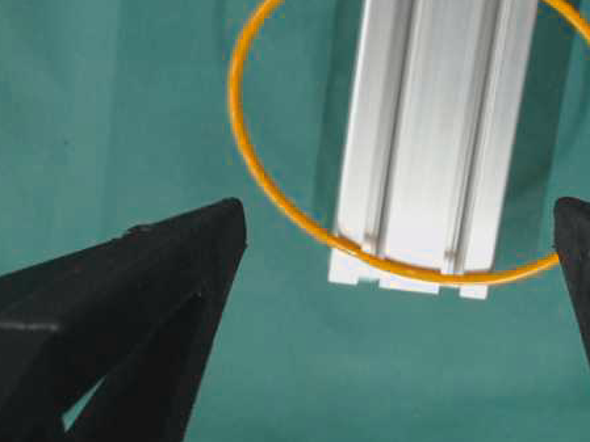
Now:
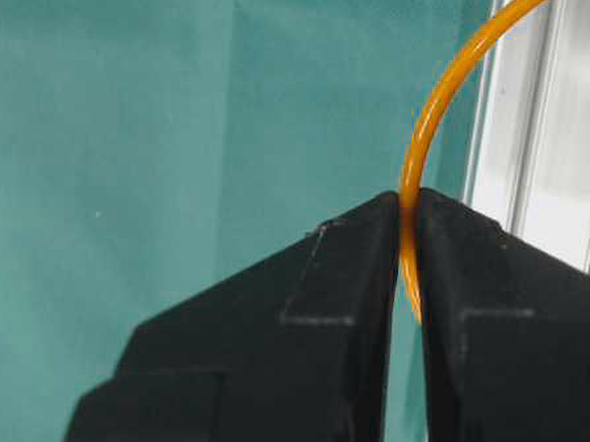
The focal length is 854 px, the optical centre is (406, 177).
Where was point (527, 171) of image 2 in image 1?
out of view
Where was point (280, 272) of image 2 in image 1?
on the gripper
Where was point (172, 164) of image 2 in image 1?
out of view
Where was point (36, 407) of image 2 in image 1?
out of view
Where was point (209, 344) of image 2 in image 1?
on the gripper
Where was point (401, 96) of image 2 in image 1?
out of view
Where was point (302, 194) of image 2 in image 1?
out of view
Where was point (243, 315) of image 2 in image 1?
on the gripper
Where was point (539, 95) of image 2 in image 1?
out of view
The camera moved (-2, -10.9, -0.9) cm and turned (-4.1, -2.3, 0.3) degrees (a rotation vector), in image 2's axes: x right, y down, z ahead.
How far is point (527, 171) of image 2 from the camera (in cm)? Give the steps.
Same point in image 1: out of view, so can't triangulate
Depth by eye ≈ 27.7 cm
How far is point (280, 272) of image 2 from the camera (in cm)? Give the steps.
Same point in image 1: it moves with the camera, so can't triangulate
Depth by eye ≈ 10.1 cm
